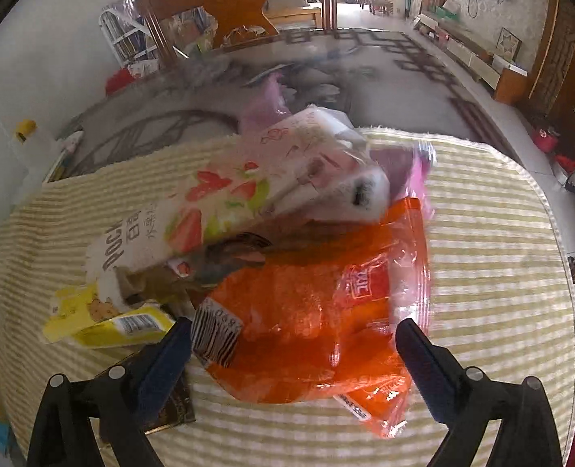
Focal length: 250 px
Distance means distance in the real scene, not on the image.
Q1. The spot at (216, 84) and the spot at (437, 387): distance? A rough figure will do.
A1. 374 millimeters

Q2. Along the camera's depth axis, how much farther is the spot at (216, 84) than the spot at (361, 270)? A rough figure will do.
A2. 200 millimeters

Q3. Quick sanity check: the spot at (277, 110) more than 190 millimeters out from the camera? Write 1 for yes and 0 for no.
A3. 0

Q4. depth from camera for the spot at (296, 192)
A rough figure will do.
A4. 87 millimeters

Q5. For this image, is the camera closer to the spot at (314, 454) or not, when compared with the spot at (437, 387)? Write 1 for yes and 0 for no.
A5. 0

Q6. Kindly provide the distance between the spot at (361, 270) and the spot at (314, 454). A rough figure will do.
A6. 102 millimeters

